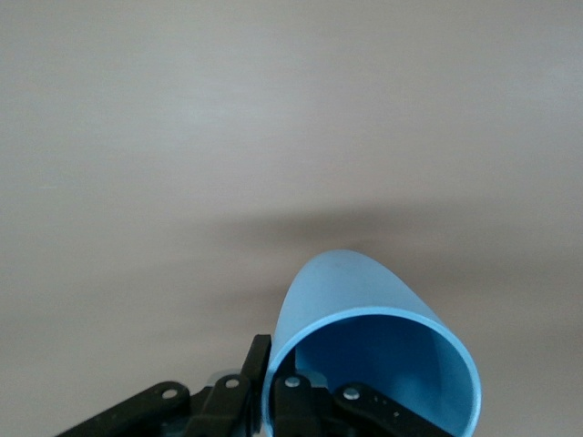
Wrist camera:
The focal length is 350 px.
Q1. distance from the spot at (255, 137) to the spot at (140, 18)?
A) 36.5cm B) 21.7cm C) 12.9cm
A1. C

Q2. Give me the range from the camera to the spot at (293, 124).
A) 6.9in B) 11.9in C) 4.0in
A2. B

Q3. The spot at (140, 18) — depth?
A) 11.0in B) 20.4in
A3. A

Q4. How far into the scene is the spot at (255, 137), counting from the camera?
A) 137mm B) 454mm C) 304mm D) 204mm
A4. C

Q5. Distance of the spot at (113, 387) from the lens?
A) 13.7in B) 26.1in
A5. A

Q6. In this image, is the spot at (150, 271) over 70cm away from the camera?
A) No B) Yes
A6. A

